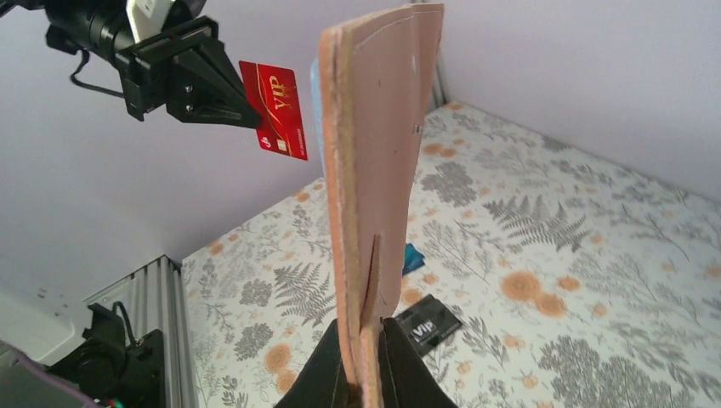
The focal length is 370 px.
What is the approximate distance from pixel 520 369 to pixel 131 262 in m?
0.750

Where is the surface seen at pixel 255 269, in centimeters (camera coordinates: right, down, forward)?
(-19.2, 11.1, 65.7)

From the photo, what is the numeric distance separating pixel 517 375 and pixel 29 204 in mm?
803

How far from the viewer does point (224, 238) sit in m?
0.763

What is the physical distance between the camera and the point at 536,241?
50.7 cm

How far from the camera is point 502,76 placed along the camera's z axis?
68.6 cm

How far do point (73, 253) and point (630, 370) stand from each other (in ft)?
2.933

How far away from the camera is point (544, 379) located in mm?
380

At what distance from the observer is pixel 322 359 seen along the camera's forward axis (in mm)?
70

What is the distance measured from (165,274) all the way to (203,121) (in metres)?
0.522

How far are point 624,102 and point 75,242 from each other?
37.61 inches

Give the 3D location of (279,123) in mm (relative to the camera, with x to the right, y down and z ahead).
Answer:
(-70, -71, 308)

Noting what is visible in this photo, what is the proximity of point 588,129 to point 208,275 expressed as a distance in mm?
709

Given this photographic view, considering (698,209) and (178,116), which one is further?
(698,209)

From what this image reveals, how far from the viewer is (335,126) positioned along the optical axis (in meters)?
0.064

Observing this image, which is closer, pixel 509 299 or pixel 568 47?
pixel 509 299

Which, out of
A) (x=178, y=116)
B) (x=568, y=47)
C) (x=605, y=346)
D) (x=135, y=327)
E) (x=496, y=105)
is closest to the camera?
(x=178, y=116)

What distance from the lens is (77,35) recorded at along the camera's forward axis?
0.312 metres

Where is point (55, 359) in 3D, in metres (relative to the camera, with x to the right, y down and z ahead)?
(-0.360, 0.179, 0.425)

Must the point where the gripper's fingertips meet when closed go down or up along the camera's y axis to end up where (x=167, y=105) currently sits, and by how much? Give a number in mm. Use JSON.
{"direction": "up", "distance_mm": 124}

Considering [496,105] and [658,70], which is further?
[496,105]

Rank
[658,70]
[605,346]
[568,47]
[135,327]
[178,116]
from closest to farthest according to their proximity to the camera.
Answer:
[178,116] < [605,346] < [658,70] < [568,47] < [135,327]

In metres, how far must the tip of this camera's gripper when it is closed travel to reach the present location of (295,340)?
0.461

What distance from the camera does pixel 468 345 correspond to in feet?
1.422

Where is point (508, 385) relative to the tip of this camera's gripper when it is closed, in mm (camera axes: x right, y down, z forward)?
(155, 157, 293)

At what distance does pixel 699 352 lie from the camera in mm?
354

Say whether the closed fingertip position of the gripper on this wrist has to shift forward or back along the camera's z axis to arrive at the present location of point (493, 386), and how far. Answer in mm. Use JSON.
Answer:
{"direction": "forward", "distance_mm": 297}
